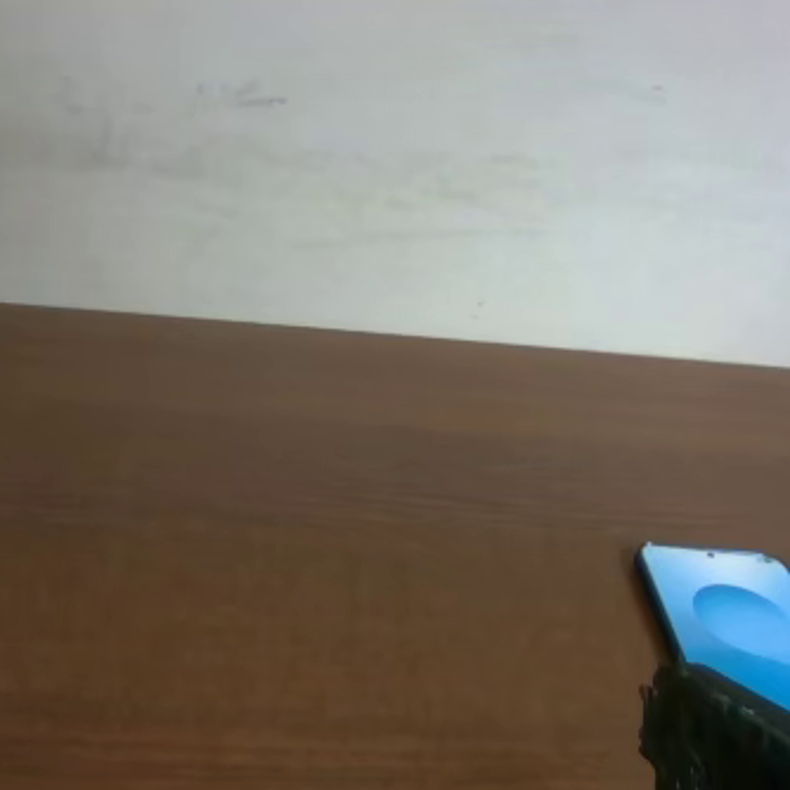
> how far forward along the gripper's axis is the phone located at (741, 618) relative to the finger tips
20.9 centimetres
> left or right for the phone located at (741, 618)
right
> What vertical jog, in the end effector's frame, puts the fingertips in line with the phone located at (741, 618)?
down by 16.3 centimetres
